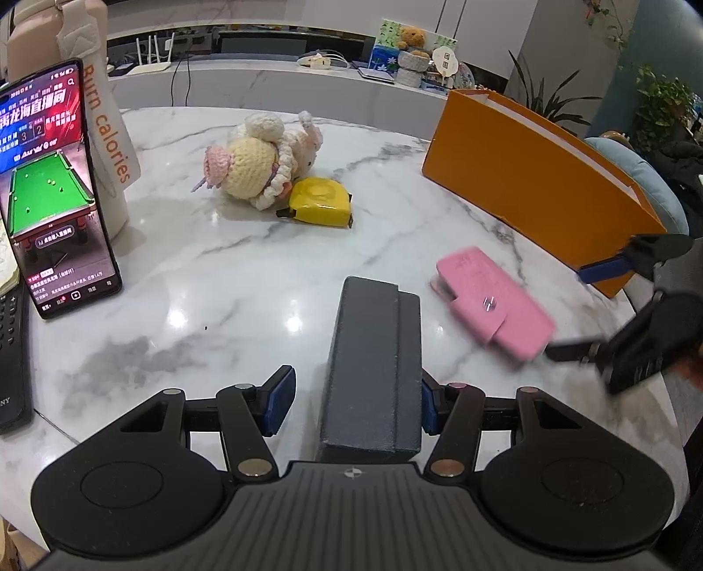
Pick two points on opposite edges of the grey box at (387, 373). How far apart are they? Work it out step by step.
True size ≈ 3.3 cm
Edge pixels: (328, 368), (422, 377)
Size in pixels = √((422 − 328)² + (377 − 368)²) = 94 px
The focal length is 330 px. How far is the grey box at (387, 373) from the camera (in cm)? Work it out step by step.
Depth = focal length × true size ÷ size in pixels = 330 × 3.3 ÷ 94 = 11.6 cm
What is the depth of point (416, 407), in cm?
10.4
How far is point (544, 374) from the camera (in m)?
0.220
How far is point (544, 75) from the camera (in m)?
1.335
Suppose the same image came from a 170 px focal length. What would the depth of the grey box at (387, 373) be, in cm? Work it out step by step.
Depth = focal length × true size ÷ size in pixels = 170 × 3.3 ÷ 94 = 6.0 cm
